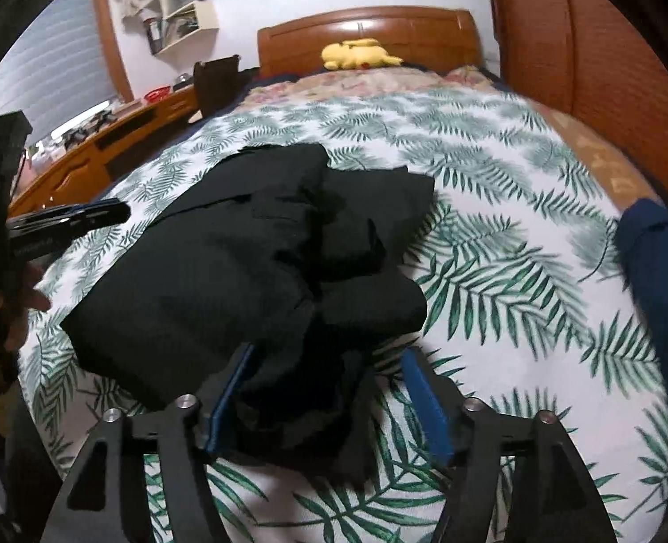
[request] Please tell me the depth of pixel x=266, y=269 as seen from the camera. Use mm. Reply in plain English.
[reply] Measured from the camera, pixel x=266, y=269 is 133 millimeters away.
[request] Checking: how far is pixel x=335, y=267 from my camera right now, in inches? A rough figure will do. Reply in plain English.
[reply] From the lens, pixel x=335, y=267 is about 6 inches away.
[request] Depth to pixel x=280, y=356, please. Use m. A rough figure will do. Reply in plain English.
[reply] Pixel x=280, y=356 appears at a camera distance of 0.11 meters.
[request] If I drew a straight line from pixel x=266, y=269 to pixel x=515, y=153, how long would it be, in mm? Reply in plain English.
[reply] Going straight from pixel x=266, y=269 to pixel x=515, y=153 covers 417 millimeters.
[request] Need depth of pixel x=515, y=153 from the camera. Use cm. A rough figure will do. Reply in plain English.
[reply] The range from the camera to pixel x=515, y=153 is 33 centimeters.
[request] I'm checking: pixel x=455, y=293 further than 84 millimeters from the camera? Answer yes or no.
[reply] yes
